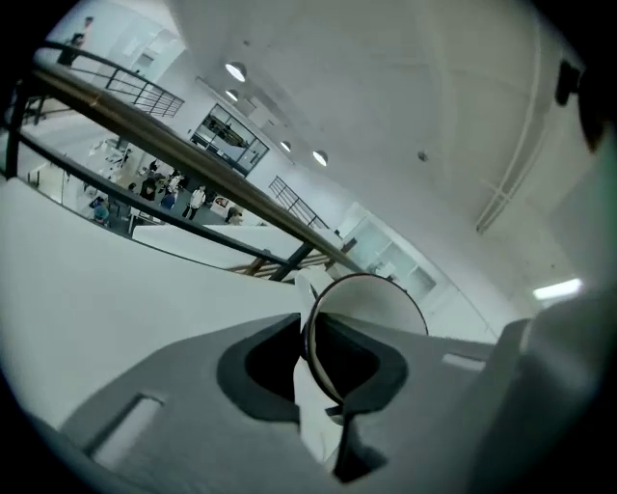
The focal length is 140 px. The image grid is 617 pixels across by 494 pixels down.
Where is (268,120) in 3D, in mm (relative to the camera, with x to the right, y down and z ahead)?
(-1657, -5150, 4823)

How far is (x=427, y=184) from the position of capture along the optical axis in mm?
2911

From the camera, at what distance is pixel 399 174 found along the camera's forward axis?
338.1cm

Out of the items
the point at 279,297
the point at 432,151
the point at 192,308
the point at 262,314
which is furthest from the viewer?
the point at 432,151

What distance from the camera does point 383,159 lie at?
3.472 meters

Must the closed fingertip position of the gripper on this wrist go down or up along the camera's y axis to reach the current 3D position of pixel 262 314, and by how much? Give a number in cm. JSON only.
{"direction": "down", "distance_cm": 18.1}

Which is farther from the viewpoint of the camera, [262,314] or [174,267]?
[262,314]

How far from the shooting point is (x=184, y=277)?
0.317m

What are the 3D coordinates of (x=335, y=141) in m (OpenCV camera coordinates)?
(0.906, -3.435, 4.206)

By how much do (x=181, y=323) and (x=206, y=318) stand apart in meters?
0.065

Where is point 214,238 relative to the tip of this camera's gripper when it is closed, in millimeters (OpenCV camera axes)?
(-366, -76, 388)

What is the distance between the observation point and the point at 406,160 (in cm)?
295.0

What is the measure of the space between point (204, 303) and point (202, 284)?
0.204 feet

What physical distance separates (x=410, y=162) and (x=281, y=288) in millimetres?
4119

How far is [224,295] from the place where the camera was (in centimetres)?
38.7

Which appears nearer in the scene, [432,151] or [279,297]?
[279,297]

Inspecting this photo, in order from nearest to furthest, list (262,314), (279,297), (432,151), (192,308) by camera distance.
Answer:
(192,308), (262,314), (279,297), (432,151)

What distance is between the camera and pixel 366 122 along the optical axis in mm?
2889

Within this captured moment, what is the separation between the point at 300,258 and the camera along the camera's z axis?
2.809ft

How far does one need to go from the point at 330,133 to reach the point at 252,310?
539.3cm

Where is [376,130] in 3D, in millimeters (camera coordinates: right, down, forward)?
(1697, -2858, 2906)

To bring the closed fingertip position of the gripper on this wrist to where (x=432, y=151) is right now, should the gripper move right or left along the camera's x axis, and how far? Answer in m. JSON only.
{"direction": "right", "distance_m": 2.639}

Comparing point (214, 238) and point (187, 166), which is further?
point (214, 238)

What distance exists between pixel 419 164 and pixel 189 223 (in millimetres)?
4252

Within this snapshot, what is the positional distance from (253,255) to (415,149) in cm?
396.5

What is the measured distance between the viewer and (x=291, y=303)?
628 millimetres

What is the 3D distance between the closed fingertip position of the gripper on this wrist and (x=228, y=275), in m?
0.454
